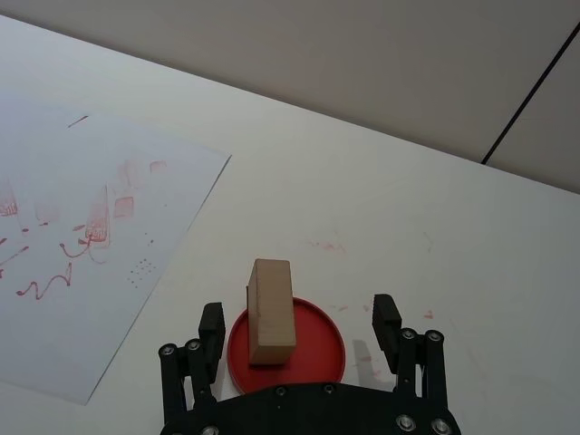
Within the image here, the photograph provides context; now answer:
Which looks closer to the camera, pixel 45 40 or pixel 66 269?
pixel 66 269

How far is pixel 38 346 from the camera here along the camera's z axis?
7.33 inches

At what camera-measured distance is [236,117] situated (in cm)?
30.6

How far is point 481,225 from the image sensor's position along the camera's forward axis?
11.51 inches

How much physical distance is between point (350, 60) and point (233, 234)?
0.23 meters

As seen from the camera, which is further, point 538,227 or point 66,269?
point 538,227

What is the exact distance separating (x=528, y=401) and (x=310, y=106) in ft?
1.07

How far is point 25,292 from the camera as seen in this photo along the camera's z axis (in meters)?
0.20

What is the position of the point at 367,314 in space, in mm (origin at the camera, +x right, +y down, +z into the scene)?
(49, 63, 231)

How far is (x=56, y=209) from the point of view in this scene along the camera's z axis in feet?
0.75

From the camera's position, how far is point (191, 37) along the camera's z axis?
0.38 m

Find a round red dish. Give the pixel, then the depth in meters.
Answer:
(313,348), 0.207 meters

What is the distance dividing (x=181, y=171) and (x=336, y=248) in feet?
0.42

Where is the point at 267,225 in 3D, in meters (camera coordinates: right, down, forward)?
(-0.017, 0.005, 0.253)

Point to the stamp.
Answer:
(270, 311)

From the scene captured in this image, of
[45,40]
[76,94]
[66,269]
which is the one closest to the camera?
[66,269]

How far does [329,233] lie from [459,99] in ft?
0.72

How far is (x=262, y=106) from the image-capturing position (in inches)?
12.60

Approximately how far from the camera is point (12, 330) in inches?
7.40
